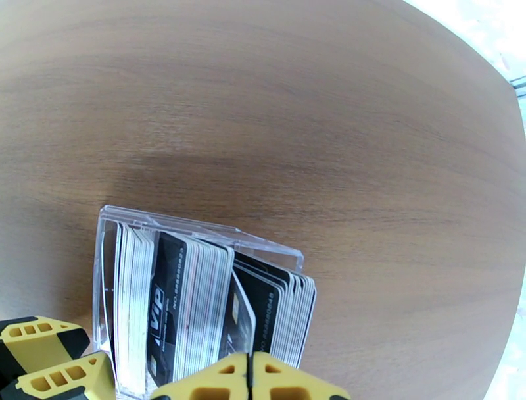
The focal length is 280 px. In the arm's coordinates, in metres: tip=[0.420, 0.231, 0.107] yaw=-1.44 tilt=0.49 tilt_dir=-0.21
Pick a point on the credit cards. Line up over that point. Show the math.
Credit cards: pixel (198, 296)
Going straight down, the gripper lands at: (260, 342)
Error right in the image ≈ -0.023 m
Error up in the image ≈ 0.015 m
Image right, in the arm's axes = (cos(yaw), sin(yaw)) = (cos(-1.44), sin(-1.44)) = (0.130, -0.991)
Image up, in the arm's axes = (-sin(yaw), cos(yaw)) = (0.991, 0.130)
Move = error right · image right + error up · image up = -0.023 · (0.130, -0.991) + 0.015 · (0.991, 0.130) = (0.012, 0.025) m
Target = tip + move = (0.420, 0.231) + (0.012, 0.025) = (0.432, 0.256) m
Length of the move = √(0.012² + 0.025²) = 0.028 m
Already lined up (within 0.02 m)? 0.028 ≥ 0.02, so no
